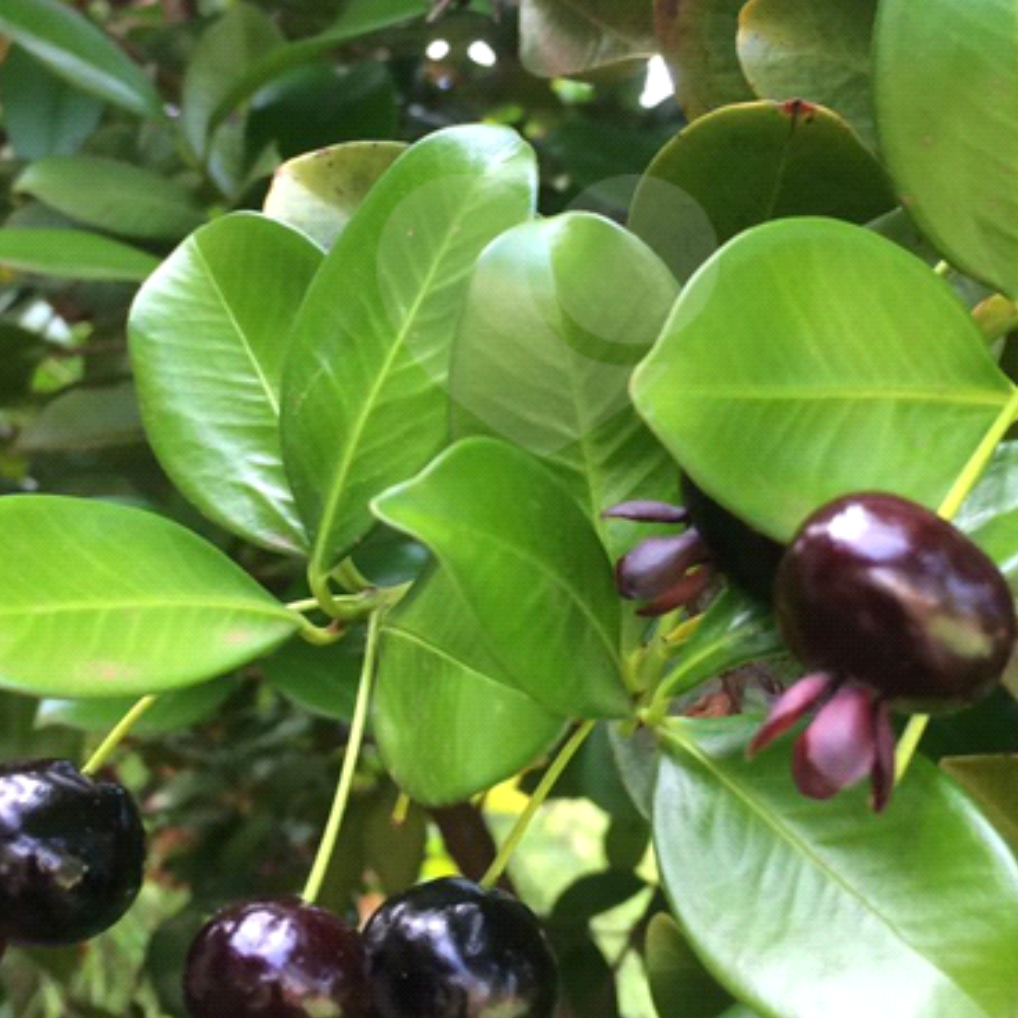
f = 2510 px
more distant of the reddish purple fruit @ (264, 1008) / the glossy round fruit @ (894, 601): reddish purple fruit
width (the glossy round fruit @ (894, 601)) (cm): 2.2
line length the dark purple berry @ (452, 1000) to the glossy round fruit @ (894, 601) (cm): 7.5
